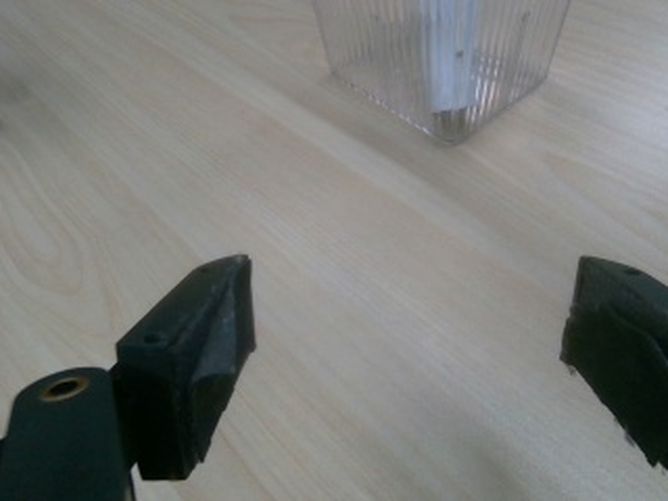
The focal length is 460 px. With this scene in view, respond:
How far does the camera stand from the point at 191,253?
0.682 feet

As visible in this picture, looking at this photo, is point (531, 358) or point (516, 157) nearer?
point (531, 358)

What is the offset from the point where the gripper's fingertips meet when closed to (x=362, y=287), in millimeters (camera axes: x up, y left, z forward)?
(-8, 6, 73)

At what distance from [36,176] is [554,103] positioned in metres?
0.278

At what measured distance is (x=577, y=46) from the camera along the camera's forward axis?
0.828ft

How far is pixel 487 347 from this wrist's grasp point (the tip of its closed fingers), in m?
0.070

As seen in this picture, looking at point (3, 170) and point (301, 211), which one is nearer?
point (301, 211)

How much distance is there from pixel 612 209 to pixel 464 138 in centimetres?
7.5

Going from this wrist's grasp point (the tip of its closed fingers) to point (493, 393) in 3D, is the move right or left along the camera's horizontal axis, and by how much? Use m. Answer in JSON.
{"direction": "right", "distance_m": 0.038}

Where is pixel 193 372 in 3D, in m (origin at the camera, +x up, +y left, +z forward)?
(-0.019, 0.021, 0.072)

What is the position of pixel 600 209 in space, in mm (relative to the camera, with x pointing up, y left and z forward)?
(18, -115, 188)

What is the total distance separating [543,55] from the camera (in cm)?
22.0

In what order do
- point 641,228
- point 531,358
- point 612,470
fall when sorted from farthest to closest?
point 641,228 > point 531,358 > point 612,470

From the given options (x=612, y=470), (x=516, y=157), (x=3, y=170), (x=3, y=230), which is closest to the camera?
(x=612, y=470)

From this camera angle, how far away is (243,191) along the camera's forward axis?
226 mm

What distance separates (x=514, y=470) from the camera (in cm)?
13.8

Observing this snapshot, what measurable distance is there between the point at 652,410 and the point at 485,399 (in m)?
0.086

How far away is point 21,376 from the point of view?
0.186m

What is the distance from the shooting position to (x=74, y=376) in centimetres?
6.8

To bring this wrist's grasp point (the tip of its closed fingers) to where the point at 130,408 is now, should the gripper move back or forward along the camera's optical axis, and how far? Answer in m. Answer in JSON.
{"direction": "back", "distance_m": 0.042}

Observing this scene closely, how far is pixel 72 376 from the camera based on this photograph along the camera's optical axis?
68 millimetres

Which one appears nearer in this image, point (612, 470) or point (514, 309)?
point (612, 470)

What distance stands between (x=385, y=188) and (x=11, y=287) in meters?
0.174

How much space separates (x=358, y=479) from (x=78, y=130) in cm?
24.7

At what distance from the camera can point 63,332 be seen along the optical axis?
0.194m

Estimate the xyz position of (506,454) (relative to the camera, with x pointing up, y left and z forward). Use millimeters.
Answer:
(-65, -55, 141)

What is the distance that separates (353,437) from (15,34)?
0.385m
